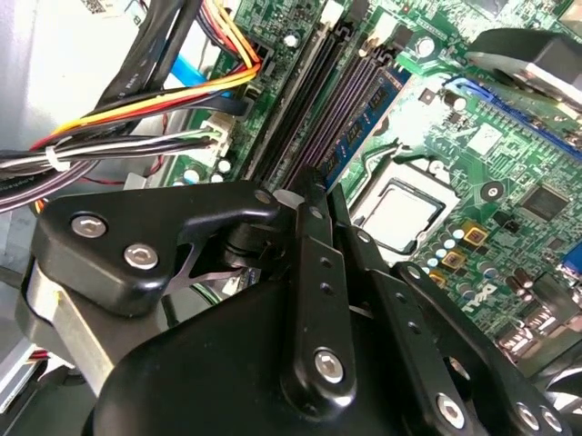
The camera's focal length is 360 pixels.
Input: checking depth order, the spot at pixel (x=22, y=320) or the spot at pixel (x=400, y=45) nearer the camera?
Output: spot at pixel (x=22, y=320)
Input: How far from the camera would you say the spot at pixel (x=456, y=358) is (mm)?
Output: 101
Input: How far away does the spot at pixel (x=459, y=341) sit from the point where this was shot (mm)?
Output: 101
Input: Let me know the depth of the spot at pixel (x=115, y=332). Give it in mm.
Output: 69
Input: Is the spot at pixel (x=507, y=397) nearer than 200 mm to the camera or not? Yes or no?
Output: Yes.
Input: Please tell me the depth of the spot at pixel (x=150, y=285) as seen from the camera. Give it in mm.
Output: 70
